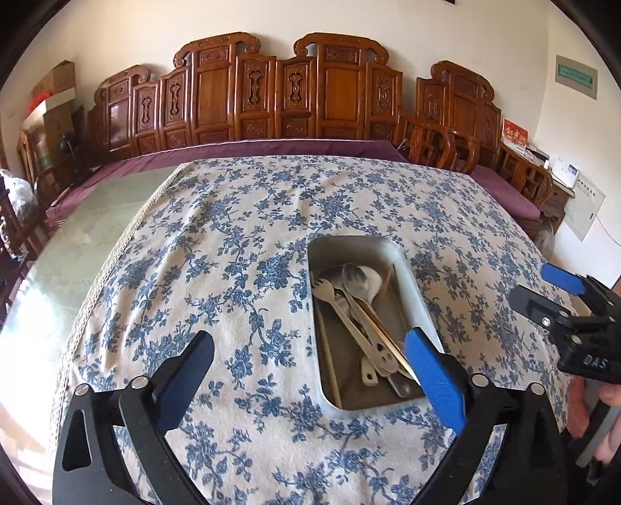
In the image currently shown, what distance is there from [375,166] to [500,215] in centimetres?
40.1

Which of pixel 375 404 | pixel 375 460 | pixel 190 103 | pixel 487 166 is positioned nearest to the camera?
pixel 375 460

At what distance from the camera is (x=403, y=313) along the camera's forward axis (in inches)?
11.27

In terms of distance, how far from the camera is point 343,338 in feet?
0.859

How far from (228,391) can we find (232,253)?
0.208 m

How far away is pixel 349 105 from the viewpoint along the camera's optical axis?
42.49 inches

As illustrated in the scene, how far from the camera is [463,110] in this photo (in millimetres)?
1041

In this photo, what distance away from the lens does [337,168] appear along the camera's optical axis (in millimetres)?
586

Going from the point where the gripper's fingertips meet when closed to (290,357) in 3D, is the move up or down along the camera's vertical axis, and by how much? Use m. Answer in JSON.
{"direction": "down", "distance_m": 0.066}

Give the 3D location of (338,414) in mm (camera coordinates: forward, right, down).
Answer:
(180, 25, 132)

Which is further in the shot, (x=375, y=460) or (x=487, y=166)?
(x=487, y=166)

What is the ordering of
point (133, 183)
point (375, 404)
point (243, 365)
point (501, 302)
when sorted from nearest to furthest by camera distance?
1. point (375, 404)
2. point (243, 365)
3. point (501, 302)
4. point (133, 183)

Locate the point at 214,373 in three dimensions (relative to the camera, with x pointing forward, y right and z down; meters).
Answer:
(0.223, -0.103, 0.117)

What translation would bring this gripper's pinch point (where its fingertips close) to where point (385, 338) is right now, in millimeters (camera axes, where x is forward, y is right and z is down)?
(106, 80, 44)

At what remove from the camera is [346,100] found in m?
1.065

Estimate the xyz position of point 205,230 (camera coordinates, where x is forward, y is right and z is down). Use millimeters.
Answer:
(389, -183, -59)

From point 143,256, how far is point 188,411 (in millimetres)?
276

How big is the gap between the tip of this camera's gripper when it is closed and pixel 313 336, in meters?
0.081

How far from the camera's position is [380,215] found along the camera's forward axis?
0.443 m

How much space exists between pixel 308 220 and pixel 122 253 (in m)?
0.359

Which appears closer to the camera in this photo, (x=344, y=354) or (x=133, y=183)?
(x=344, y=354)

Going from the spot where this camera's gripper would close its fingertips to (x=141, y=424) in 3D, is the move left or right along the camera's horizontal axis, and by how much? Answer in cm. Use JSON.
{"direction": "left", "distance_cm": 5.1}

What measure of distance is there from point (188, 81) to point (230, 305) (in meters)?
1.401

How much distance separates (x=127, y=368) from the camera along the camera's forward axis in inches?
8.10

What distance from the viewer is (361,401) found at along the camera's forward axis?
208 millimetres

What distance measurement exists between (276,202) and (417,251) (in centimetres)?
28.1

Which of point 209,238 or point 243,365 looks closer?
point 243,365
